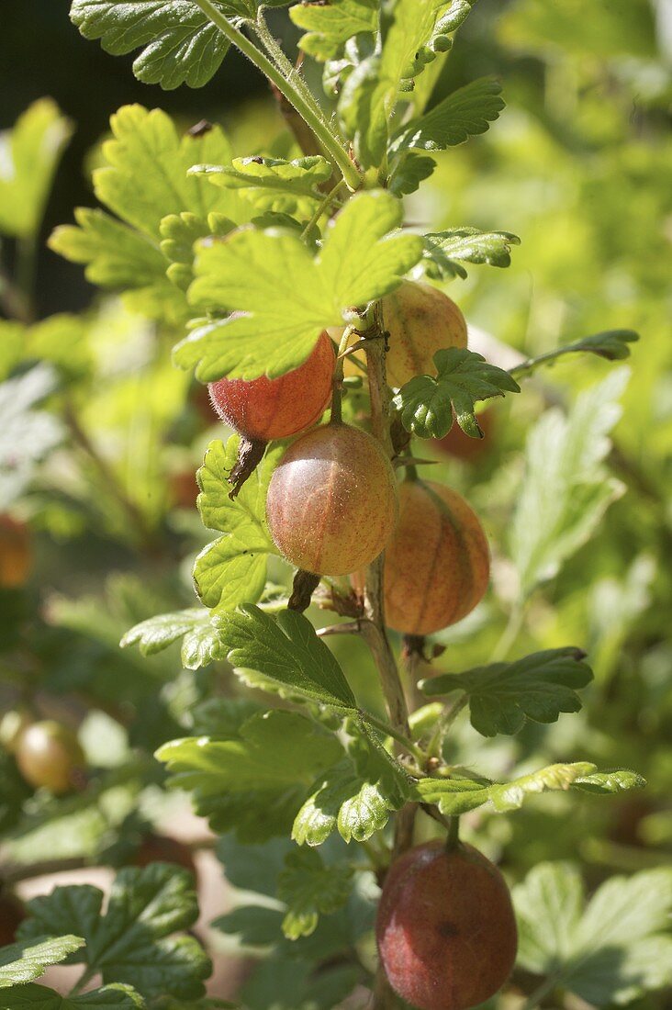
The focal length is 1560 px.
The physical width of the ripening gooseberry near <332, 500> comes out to 17 mm.
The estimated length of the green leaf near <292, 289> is 32 mm.
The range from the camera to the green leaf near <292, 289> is 192 mm.
